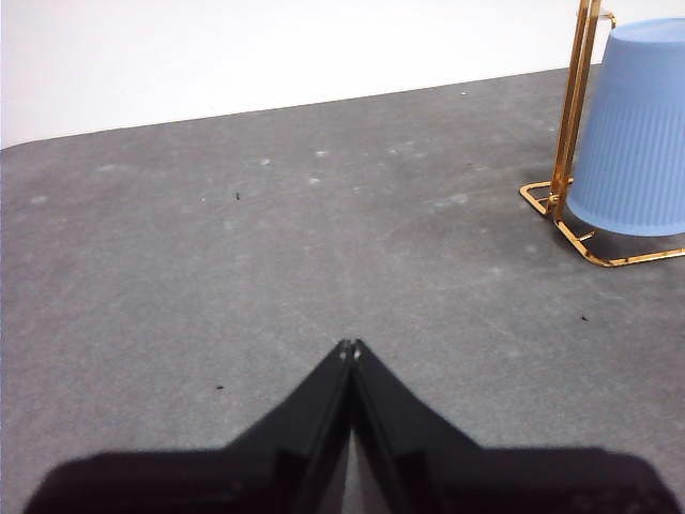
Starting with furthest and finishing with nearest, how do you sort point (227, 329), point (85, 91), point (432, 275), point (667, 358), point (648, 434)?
point (85, 91), point (432, 275), point (227, 329), point (667, 358), point (648, 434)

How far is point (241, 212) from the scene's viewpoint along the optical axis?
1.453 feet

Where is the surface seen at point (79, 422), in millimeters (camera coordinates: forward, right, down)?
(261, -145, 88)

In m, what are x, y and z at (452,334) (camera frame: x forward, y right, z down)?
(0.291, 0.061, 0.046)

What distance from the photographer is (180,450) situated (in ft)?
0.793

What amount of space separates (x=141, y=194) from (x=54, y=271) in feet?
0.430

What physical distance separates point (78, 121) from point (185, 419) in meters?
0.567

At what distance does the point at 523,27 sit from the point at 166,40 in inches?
19.65

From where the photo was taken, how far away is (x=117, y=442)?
0.249 meters

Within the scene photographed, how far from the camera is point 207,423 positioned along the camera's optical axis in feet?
0.831

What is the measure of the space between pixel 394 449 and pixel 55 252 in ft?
1.386

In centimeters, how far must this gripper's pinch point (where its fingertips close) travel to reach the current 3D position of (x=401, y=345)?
15.9

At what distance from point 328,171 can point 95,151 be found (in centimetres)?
31.6

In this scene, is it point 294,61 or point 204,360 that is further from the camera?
point 294,61

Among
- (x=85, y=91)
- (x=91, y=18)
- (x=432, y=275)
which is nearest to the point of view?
(x=432, y=275)

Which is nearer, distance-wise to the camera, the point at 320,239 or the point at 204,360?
the point at 204,360

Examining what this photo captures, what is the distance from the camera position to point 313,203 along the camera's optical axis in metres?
0.445

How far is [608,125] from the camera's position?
0.918 feet

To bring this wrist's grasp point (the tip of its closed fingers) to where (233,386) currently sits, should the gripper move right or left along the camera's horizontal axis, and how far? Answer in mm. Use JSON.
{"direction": "left", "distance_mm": 65}

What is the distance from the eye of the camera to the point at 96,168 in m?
0.563

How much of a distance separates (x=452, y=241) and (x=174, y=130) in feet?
1.474

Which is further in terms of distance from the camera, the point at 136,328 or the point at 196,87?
the point at 196,87

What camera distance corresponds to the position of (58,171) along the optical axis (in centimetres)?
56.4

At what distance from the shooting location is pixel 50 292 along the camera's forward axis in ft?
1.187

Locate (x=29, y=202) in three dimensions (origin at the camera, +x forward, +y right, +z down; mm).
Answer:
(499, -328, -56)

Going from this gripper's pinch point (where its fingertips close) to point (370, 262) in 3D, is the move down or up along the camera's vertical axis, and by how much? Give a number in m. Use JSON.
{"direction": "up", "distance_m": 0.023}

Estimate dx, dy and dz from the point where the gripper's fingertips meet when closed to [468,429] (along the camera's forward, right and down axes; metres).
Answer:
(0.104, 0.057, 0.057)
